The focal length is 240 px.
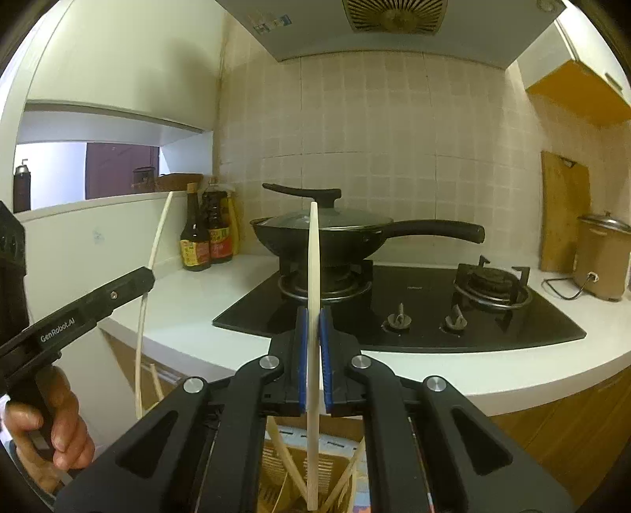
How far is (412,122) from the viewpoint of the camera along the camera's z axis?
662 mm

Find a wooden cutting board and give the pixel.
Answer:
(562, 213)

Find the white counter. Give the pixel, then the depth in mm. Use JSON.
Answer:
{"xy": [189, 300], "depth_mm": 489}

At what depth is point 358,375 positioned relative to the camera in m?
0.073

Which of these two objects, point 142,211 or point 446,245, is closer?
point 142,211

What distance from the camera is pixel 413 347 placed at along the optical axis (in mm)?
313

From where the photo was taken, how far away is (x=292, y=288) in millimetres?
534

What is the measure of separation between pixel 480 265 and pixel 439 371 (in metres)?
0.380

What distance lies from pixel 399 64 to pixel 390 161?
384mm

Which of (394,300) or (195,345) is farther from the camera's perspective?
(394,300)

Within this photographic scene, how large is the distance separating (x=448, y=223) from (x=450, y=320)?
161 mm

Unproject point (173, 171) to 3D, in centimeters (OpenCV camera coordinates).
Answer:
(-62.9, -38.3, 89.8)

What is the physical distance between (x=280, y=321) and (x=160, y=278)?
465mm

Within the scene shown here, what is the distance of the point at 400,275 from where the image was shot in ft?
2.054

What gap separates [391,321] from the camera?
1.200 ft

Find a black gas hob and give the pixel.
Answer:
(414, 312)

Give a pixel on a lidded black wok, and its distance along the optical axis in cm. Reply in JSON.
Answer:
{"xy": [327, 233], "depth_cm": 40.2}

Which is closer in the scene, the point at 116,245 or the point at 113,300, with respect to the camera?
the point at 113,300

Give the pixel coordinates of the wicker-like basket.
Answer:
[276, 466]

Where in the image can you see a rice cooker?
[602, 257]

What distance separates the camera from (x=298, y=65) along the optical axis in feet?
2.280

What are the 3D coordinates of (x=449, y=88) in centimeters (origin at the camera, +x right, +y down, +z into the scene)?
(46.8, -58.3, 58.6)

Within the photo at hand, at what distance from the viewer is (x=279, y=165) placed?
0.814 metres
